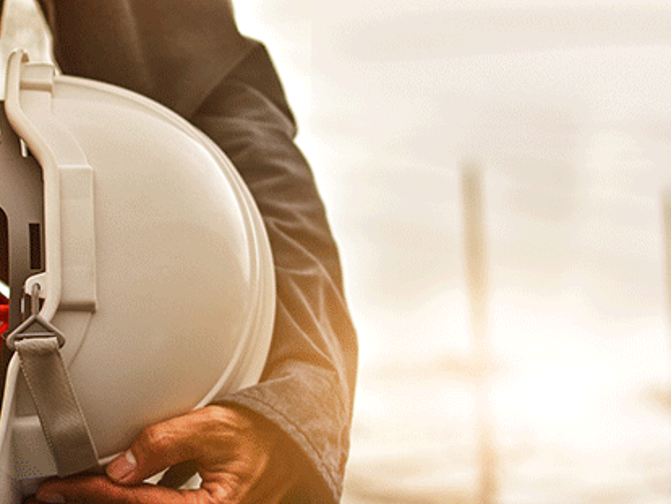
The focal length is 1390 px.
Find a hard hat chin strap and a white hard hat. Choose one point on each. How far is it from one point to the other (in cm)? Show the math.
Hard hat chin strap: pixel (52, 391), depth ≈ 74.2 cm
White hard hat: pixel (109, 271), depth ≈ 77.4 cm
Difference across the image ≈ 7.1 cm
Depth difference = 77.4 - 74.2 = 3.2 cm
Straight-line distance = sqrt(difference across the image^2 + depth difference^2) = sqrt(7.1^2 + 3.2^2) = 7.8 cm
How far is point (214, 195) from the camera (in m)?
0.834
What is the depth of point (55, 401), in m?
0.744
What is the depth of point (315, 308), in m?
0.895
